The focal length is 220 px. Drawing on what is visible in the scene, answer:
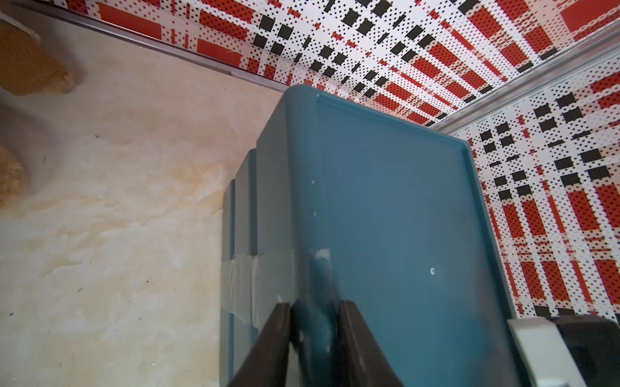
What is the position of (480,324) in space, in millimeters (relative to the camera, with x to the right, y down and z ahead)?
(120, 89, 154)

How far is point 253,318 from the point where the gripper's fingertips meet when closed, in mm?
57

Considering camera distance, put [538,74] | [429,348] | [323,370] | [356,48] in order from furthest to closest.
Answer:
1. [538,74]
2. [356,48]
3. [429,348]
4. [323,370]

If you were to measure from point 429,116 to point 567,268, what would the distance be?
0.399m

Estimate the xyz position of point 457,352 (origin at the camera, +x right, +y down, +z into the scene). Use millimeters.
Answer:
(93, 96, 137)

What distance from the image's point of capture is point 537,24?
0.353 meters

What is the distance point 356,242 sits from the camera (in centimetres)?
12.0

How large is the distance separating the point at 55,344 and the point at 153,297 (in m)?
0.073

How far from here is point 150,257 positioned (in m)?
0.239

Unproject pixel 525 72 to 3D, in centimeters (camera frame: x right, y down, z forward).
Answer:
(44.1, -22.8, 44.4)

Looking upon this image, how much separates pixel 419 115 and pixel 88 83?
0.631 metres

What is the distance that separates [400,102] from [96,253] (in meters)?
0.583

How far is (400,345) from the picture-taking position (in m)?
0.118

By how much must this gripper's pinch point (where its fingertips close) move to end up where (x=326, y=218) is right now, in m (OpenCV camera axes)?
(0.007, -0.039, 0.001)

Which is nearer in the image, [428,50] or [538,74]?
[428,50]

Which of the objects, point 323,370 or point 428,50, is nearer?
point 323,370

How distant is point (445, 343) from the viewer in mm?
134

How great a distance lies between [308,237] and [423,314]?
3.80 inches

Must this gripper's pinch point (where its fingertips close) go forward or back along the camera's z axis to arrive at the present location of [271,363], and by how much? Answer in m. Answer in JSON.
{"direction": "back", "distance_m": 0.033}

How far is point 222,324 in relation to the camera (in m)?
0.239

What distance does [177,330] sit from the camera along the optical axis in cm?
23.5

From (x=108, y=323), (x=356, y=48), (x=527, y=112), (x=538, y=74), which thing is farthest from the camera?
(x=527, y=112)

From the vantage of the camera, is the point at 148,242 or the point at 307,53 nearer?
the point at 148,242

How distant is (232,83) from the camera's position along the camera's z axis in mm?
355

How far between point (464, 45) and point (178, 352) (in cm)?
59.9

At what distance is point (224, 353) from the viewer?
8.80 inches

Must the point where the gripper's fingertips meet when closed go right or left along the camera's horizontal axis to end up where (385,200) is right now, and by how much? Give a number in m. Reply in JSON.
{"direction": "right", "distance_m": 0.048}
